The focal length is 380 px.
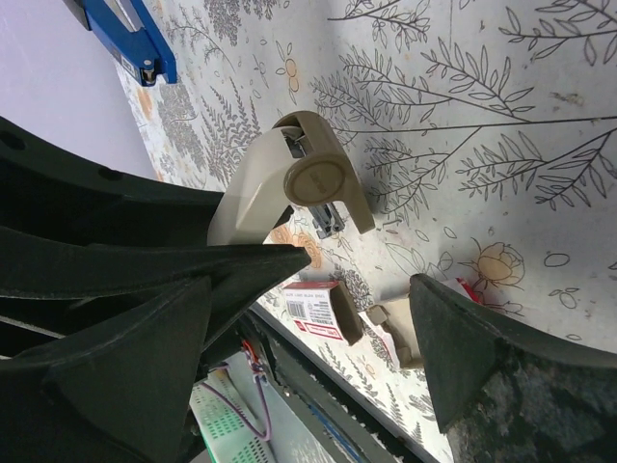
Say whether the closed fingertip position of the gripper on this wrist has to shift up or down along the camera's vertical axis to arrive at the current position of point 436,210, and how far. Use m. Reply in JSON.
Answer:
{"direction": "up", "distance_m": 0.028}

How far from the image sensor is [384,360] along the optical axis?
0.234m

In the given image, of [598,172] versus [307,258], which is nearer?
[598,172]

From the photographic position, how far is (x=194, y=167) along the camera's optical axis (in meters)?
0.430

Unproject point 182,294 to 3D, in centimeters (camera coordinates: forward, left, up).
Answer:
(11.8, 4.1, -1.8)

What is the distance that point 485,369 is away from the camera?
84mm

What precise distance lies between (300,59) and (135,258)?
0.122m

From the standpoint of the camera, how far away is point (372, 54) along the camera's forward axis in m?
0.145

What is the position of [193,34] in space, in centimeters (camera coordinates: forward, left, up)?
(28.2, 8.9, 15.2)

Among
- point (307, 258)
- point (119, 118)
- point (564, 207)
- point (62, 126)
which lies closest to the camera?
point (564, 207)

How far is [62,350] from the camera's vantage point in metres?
0.074

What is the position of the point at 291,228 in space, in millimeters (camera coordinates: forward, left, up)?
(271, 15, 6)

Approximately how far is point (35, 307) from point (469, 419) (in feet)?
0.421

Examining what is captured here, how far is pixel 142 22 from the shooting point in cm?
34.6

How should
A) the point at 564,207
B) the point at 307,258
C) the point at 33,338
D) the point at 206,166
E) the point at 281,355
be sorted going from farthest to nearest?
the point at 281,355 → the point at 206,166 → the point at 307,258 → the point at 33,338 → the point at 564,207

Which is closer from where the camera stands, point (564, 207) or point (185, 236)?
point (564, 207)

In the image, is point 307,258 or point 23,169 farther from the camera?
point 307,258

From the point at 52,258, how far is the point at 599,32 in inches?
6.14

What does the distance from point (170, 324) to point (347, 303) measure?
0.144 metres

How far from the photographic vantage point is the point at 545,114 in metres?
0.102

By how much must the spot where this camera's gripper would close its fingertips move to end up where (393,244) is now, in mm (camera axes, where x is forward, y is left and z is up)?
(31, -40, 14)

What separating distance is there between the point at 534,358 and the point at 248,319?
43.8cm

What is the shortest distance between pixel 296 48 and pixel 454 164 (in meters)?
0.101

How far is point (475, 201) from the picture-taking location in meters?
0.132

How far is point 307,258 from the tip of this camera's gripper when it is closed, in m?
0.022

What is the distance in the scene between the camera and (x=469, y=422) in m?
0.092

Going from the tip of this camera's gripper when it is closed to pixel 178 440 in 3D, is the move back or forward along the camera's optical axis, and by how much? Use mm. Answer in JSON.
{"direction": "back", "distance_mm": 36}
